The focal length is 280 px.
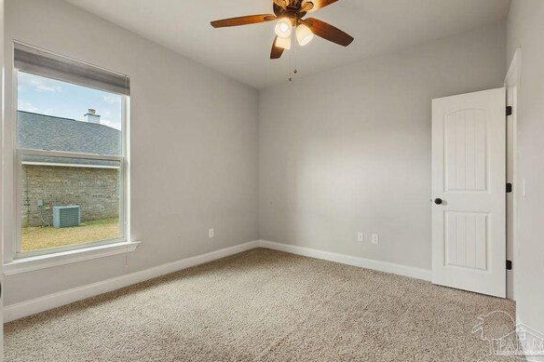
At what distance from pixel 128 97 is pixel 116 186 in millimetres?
954

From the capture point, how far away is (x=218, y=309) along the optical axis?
2.42 m

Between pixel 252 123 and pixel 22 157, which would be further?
pixel 252 123

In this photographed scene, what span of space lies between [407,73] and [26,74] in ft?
12.3

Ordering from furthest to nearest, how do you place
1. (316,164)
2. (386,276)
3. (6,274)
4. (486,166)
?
1. (316,164)
2. (386,276)
3. (486,166)
4. (6,274)

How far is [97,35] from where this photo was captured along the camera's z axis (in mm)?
2668

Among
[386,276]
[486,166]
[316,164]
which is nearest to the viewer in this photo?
[486,166]

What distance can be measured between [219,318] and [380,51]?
3336mm

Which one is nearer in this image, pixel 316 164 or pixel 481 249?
pixel 481 249

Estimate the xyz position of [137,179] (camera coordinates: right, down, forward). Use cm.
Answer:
(-146, -2, 302)

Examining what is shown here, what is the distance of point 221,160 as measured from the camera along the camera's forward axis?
4.00 m

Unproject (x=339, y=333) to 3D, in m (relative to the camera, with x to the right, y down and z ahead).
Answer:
(0.50, 1.11, 2.02)

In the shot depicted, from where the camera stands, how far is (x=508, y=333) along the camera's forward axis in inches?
78.1

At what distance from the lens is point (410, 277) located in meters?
3.11

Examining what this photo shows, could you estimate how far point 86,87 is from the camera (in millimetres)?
2671

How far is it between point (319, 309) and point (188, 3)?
293cm

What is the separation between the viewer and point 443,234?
286cm

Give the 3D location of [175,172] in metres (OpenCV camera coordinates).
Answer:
(-1.17, -0.10, 3.39)

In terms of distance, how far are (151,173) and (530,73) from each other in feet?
11.0

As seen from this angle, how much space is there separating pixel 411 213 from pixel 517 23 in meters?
1.96

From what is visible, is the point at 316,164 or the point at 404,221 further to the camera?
the point at 316,164

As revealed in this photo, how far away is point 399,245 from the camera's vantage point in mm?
3248

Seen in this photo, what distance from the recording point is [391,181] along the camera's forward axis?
130 inches
